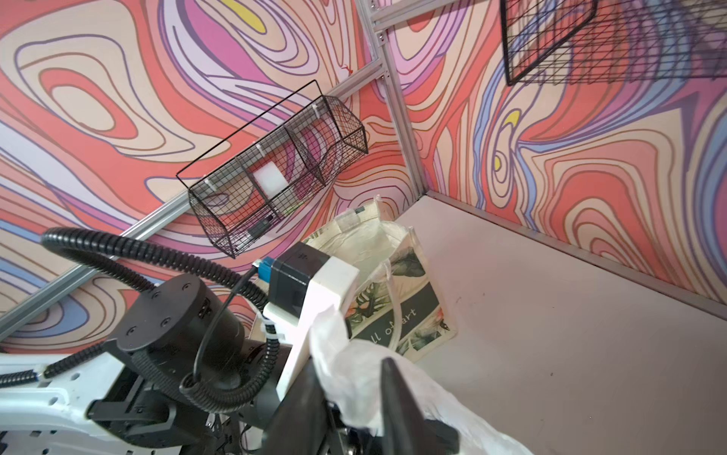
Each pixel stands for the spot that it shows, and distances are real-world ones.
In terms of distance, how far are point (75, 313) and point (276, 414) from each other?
74.7 centimetres

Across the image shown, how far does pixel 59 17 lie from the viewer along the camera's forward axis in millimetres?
393

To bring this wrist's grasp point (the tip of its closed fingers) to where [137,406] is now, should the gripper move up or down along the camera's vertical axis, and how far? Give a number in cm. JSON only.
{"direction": "down", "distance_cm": 7.6}

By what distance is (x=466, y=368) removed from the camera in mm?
433

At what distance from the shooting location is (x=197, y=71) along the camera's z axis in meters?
0.49

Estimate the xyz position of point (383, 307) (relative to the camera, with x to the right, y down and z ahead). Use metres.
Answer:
(0.055, 0.120, 0.403)

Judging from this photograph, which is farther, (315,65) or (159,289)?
(315,65)

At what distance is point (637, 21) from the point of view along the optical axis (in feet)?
0.98

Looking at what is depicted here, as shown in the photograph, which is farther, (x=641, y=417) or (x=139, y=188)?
(x=139, y=188)

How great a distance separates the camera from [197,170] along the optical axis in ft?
1.80

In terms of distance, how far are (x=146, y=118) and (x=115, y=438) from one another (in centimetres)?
49.3

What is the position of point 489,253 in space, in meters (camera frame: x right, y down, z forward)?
(0.315, 0.056, 0.568)

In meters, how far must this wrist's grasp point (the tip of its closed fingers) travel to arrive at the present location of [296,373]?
0.09

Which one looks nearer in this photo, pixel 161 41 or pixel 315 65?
pixel 161 41

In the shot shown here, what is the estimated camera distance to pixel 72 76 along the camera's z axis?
420 mm

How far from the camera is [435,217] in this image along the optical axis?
0.72m

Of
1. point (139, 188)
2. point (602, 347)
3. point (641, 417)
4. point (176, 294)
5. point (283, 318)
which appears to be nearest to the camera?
point (283, 318)

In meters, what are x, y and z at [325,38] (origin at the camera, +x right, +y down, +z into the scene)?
(-0.054, -0.402, 0.582)

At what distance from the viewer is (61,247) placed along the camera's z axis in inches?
4.89

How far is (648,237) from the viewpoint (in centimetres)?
40.4

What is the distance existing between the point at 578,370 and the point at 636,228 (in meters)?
0.24

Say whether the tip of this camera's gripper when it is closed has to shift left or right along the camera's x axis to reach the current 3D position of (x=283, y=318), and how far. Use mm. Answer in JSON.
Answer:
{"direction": "left", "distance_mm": 37}

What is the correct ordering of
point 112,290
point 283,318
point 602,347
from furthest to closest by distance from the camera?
point 112,290
point 602,347
point 283,318

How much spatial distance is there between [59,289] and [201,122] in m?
0.41

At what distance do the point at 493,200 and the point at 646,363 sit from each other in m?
0.37

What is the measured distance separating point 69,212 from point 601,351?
926 mm

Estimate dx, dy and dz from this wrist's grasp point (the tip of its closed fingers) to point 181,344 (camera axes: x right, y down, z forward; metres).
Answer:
(-0.103, 0.018, 0.063)
